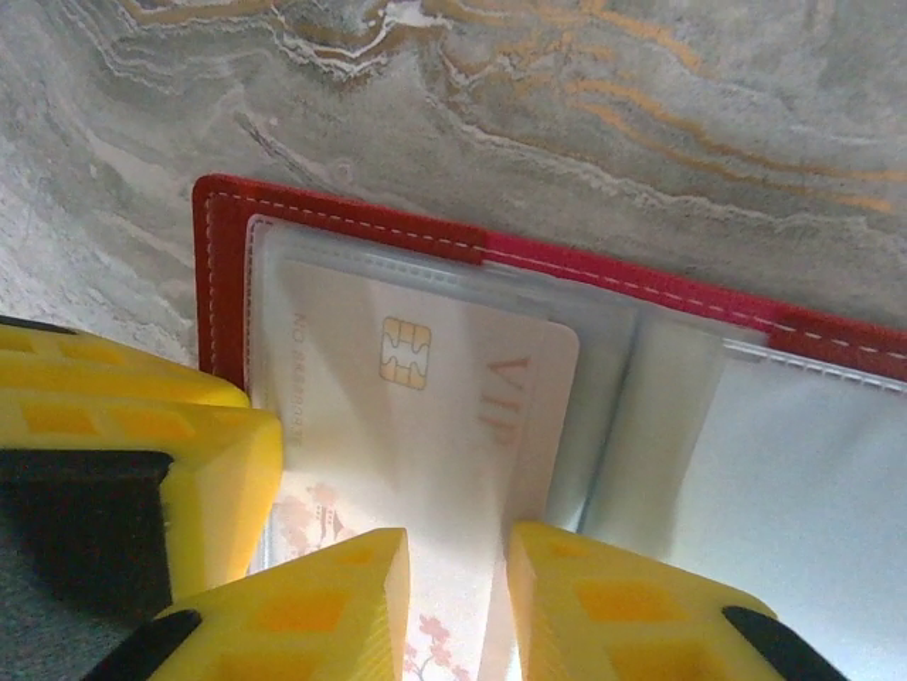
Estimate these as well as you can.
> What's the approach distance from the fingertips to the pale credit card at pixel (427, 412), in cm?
Still 1.1 centimetres.
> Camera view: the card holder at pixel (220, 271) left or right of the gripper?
Easy: left.
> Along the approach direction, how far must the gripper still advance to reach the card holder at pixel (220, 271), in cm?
3.5 centimetres more.
